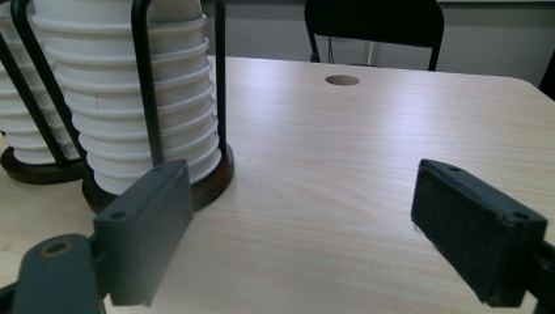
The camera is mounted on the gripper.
Which of the spot at (118, 100) and the spot at (537, 119) is the camera farther from? -> the spot at (537, 119)
i need the depth for the spot at (223, 39) -> about 18.3 cm
Camera-wise, the spot at (321, 281) or the spot at (473, 173), which is closer? -> the spot at (321, 281)
Compared with the spot at (392, 179), is the spot at (106, 43) closer to the camera? (Y/N) -> Y
Could you tell me how far apart the spot at (473, 173) and the spot at (223, 39) really are? -> about 21.0 cm
What is the distance between the spot at (118, 100) and the spot at (537, 119), measured point to point? -> about 39.0 cm
